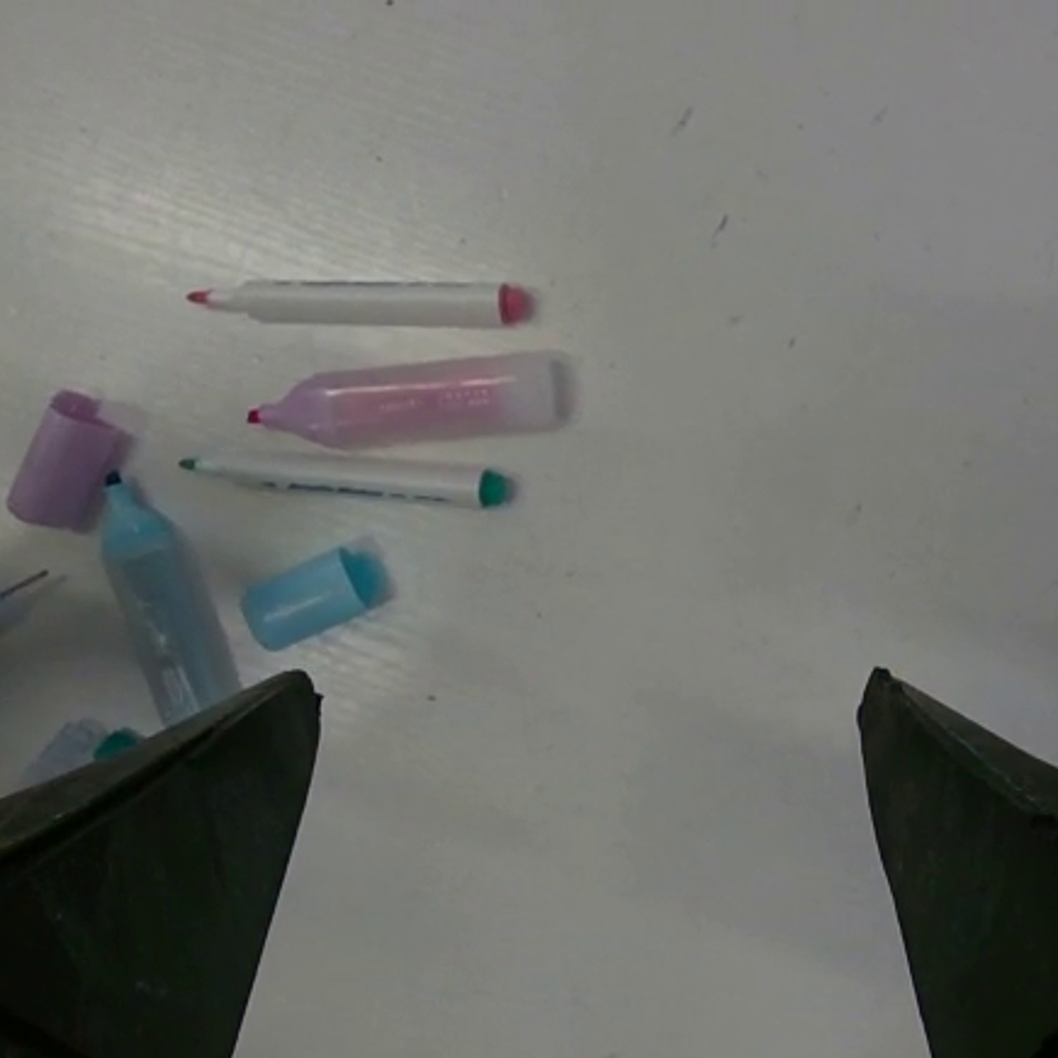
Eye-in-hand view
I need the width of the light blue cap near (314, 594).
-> 1.0 inches
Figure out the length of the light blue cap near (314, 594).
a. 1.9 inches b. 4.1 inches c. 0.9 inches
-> a.
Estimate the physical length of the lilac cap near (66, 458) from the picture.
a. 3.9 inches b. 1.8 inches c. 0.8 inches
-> b.
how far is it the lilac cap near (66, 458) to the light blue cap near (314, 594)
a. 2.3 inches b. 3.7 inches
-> b.
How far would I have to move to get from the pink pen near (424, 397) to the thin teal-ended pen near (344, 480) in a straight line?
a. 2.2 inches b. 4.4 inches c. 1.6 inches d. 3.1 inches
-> c.
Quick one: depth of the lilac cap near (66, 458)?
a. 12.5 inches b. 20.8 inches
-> a.
